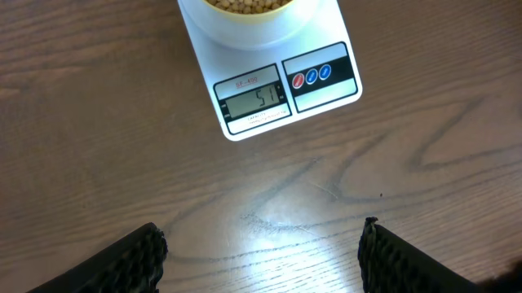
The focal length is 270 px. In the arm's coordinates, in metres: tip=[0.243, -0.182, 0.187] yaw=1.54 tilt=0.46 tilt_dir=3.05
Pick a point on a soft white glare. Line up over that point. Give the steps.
Soft white glare: pixel (273, 226)
Going straight down, the gripper lands at: (256, 177)
Gap right in the picture ≈ 0.020 m
Gap up in the picture ≈ -0.053 m
Picture right, in the arm's axes = (cos(yaw), sin(yaw)) = (cos(1.54), sin(1.54)) = (0.031, 1.000)
Picture up, in the arm's axes = (-sin(yaw), cos(yaw)) = (-1.000, 0.031)
Move = gap right × picture right + gap up × picture up = 0.020 × (0.031, 1.000) + (-0.053) × (-1.000, 0.031) = (0.054, 0.018) m
Target = tip + move = (0.243, -0.182) + (0.054, 0.018) = (0.297, -0.164) m
Length of the move = √(0.054² + 0.018²) = 0.057 m
Lined up before moving (within 0.02 m)? 0.057 ≥ 0.02, so no
